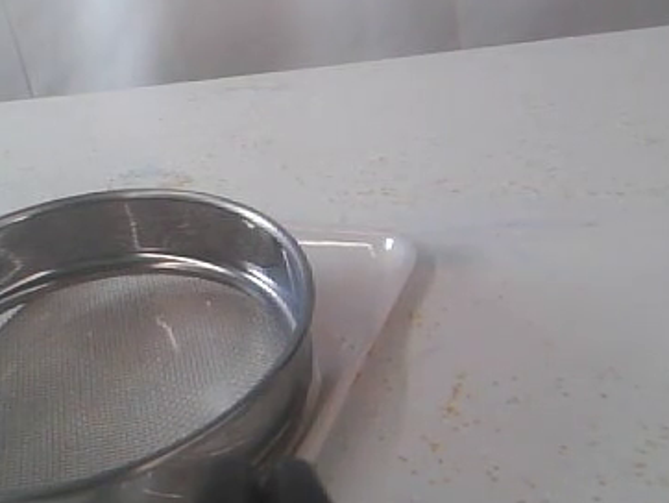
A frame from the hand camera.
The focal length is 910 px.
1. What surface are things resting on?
A flat, whitish surface
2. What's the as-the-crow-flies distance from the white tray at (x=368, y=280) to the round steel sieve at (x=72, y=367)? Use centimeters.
15.2
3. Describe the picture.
A round metal sieve with a fine mesh sits over a white tray on a pale, speckled surface, with dark gripper tips at the bottom edge.
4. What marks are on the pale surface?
Small orange-brown specks
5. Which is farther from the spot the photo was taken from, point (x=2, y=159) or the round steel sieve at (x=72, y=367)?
point (x=2, y=159)
